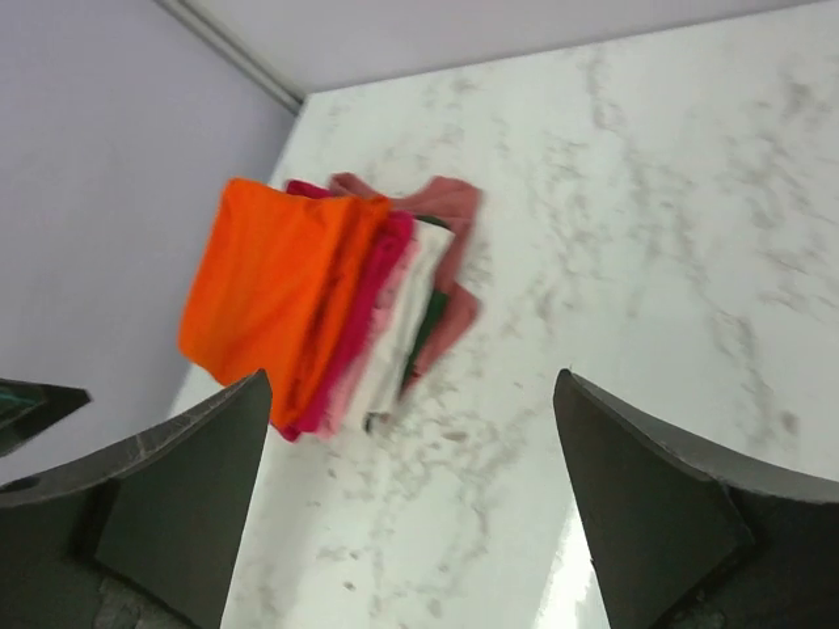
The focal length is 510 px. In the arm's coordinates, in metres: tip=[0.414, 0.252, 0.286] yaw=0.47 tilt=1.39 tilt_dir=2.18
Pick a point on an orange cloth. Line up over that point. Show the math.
Orange cloth: at (275, 282)
Going straight down, the gripper lands at: (651, 493)
Offset right in the picture ≈ -0.262 m
Offset up in the picture ≈ 0.197 m
Picture right, in the arm's axes = (cos(yaw), sin(yaw)) = (cos(0.47), sin(0.47)) = (0.892, 0.453)
Picture up, in the arm's axes = (-sin(yaw), cos(yaw)) = (-0.453, 0.892)
Move = offset right * picture right + offset up * picture up = -0.262 * (0.892, 0.453) + 0.197 * (-0.453, 0.892) = (-0.323, 0.057) m
Target = tip + move = (0.414, 0.252) + (-0.323, 0.057) = (0.091, 0.309) m
Length of the move = sqrt((-0.323)^2 + 0.057^2) = 0.328 m
Already lined up (within 0.02 m)? 0.328 >= 0.02, so no
